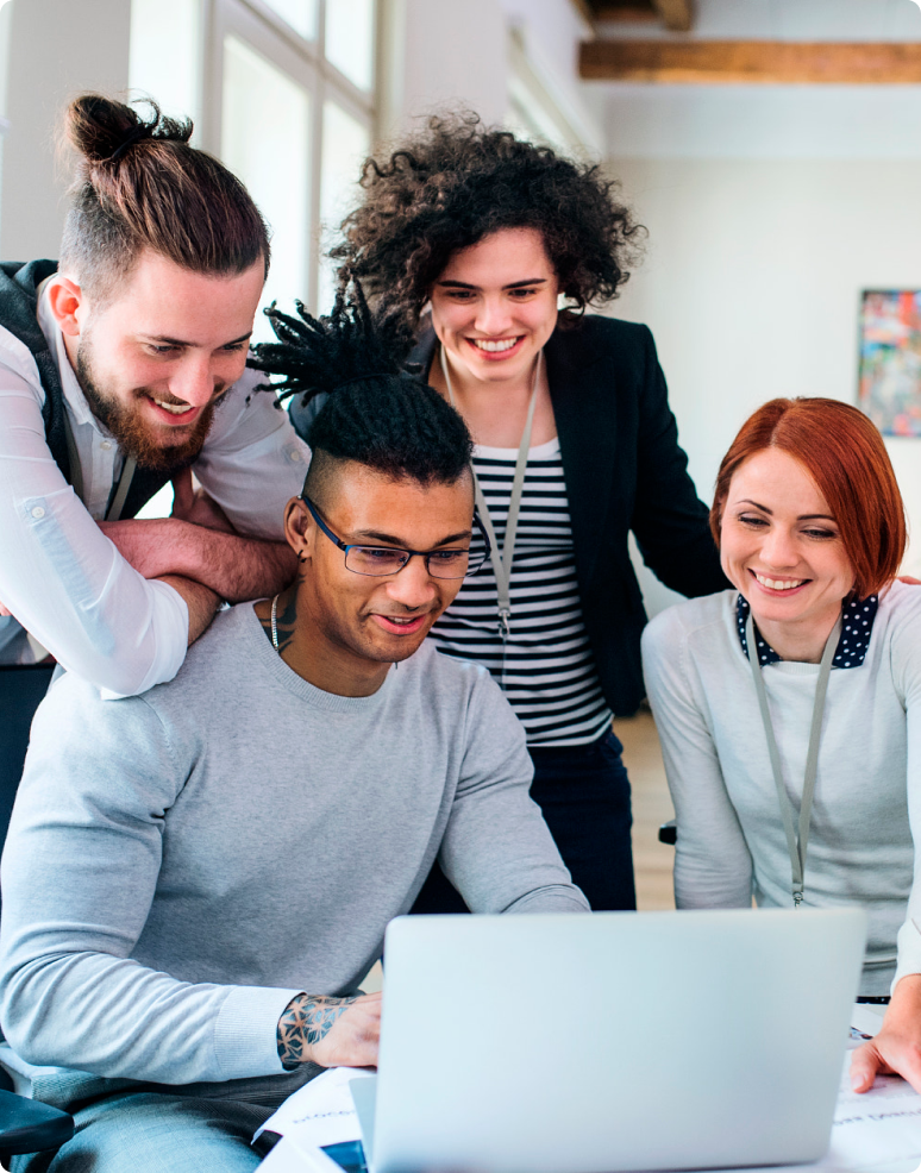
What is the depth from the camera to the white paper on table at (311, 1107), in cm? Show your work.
Edges: (254, 1133), (362, 1133)
True size across the view ≈ 9.5 cm
Size in pixels = 362 - 254 = 108 px
Focal length ≈ 1200 px
Distance = focal length × true size / size in pixels = 1200 × 9.5 / 108 = 105.6 cm
